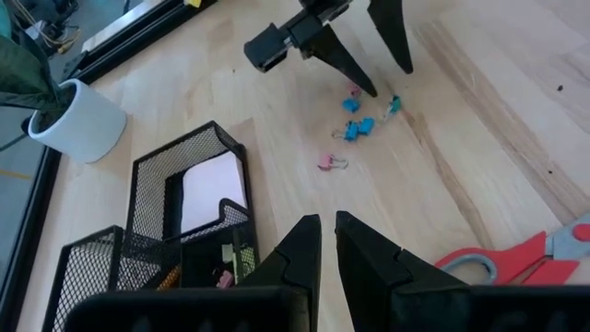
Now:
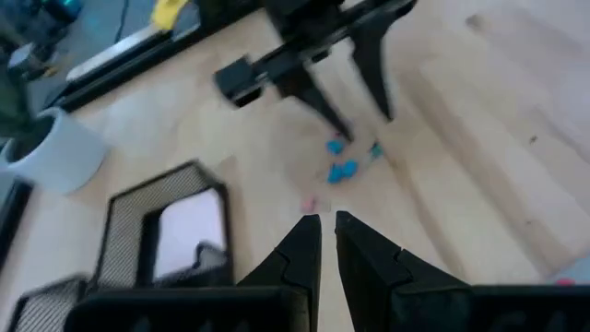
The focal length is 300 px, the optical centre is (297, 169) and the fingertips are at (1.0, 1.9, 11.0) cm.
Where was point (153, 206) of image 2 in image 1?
[176, 168]
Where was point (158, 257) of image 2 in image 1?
[183, 214]
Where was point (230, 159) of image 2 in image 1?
[248, 121]
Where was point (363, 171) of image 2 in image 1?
[381, 126]
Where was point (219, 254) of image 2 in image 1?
[241, 211]
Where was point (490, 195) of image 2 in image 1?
[511, 145]
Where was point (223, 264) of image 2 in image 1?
[245, 219]
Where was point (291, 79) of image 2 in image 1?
[315, 42]
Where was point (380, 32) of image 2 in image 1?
out of view
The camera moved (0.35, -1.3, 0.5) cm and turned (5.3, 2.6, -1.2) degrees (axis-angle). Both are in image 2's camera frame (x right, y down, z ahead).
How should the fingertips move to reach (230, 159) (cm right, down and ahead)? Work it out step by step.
Same point in image 1: (248, 121)
Lens distortion: small
Corrected for the turn = (248, 121) rotated by (-5.3, -2.6, 1.2) degrees = (235, 148)
Shift in y = 148 - 159 = -11 px
Pixels from centre = 148 - 169 = -21 px
Depth = (focal length * move down - pixels from centre * move ahead) / shift = (300 * (-1.3) - (-21) * 0.5) / (-11) = (-390 - (-10.5)) / (-11) = -379.5 / (-11) = 34.5 cm
Right of the camera = (x - centre x) * depth / focal length = (230 - 297) * 34.5 / 300 = -7.7 cm
Down from the camera = (y - centre y) * depth / focal length = (159 - 169) * 34.5 / 300 = -1.1 cm
From the fingertips = (right, down, depth) - fingertips = (-7.7, -1.1, 34.5) - (1.0, 1.9, 11.0) = (-8.7, -3.0, 23.5) cm
Between the fingers? no
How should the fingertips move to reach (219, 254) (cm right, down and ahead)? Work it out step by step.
Same point in image 1: (241, 211)
Lens distortion: small, but the shift is too small to rely on once the turn is undone
Depth ~ 26.0 cm
Right of the camera = (x - centre x) * depth / focal length = (219 - 297) * 26.0 / 300 = -6.8 cm
Down from the camera = (y - centre y) * depth / focal length = (254 - 169) * 26.0 / 300 = 7.4 cm
From the fingertips = (right, down, depth) - fingertips = (-6.8, 7.4, 26.0) - (1.0, 1.9, 11.0) = (-7.8, 5.5, 15.0) cm
Between the fingers? no
